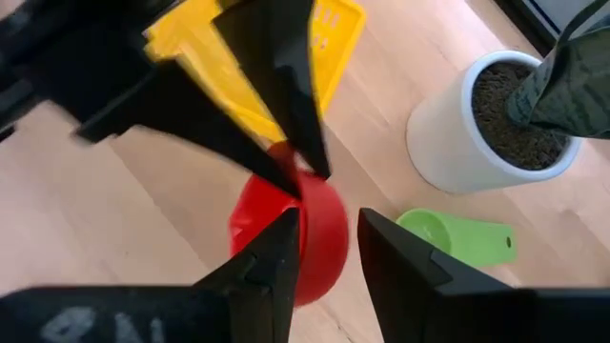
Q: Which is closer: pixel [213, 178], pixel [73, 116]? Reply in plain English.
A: Pixel [73, 116] is in front.
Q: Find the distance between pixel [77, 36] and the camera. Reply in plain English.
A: Maybe 0.065 m.
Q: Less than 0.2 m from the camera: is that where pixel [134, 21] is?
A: Yes.
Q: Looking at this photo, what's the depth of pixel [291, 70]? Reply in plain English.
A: It's roughly 0.096 m from the lens.
